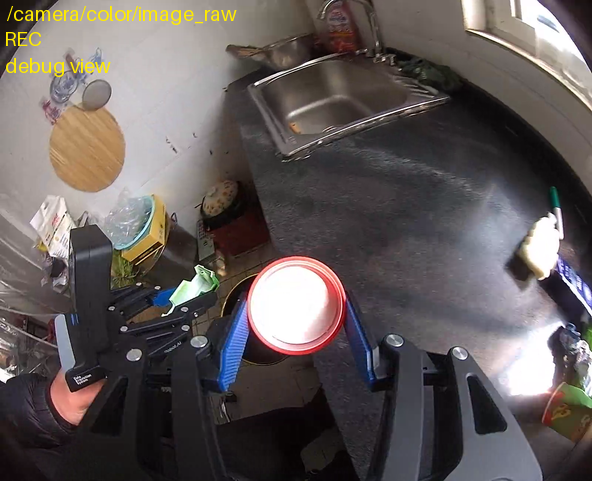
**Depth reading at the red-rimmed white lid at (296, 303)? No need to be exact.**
12 cm

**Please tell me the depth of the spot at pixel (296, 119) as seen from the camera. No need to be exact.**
72 cm

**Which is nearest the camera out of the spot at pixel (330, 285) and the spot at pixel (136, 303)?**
The spot at pixel (330, 285)

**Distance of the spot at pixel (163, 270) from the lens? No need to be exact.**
104 cm

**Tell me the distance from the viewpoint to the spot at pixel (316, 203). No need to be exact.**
31 cm

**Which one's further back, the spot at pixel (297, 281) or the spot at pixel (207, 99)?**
The spot at pixel (207, 99)

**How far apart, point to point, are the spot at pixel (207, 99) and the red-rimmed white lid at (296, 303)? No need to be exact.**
101 cm

